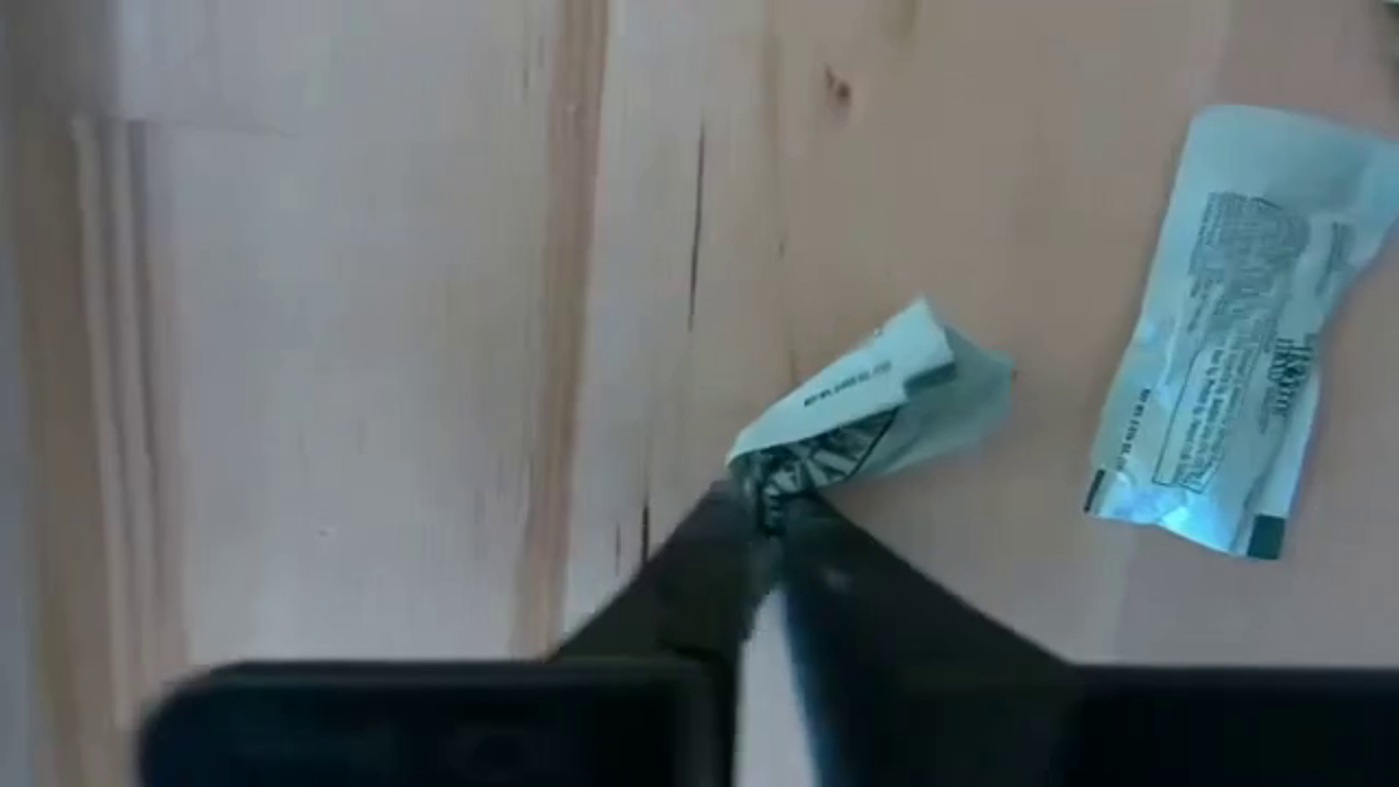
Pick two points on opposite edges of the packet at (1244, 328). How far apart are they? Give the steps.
Physical span: about 5.9 cm
Opposite edges: (1181, 534), (1311, 116)
Apparent span = sqrt((1311 - 1181)^2 + (534 - 116)^2) = 438 px
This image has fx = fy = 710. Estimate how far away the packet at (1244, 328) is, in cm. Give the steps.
Distance from the camera = focal length * physical span / apparent span = 710 * 5.9 / 438 = 9.6 cm
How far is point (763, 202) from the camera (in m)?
0.101
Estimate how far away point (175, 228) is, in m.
0.104
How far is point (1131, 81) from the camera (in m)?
0.097
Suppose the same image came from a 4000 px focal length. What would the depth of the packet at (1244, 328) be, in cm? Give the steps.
Distance from the camera = focal length * physical span / apparent span = 4000 * 5.9 / 438 = 53.9 cm
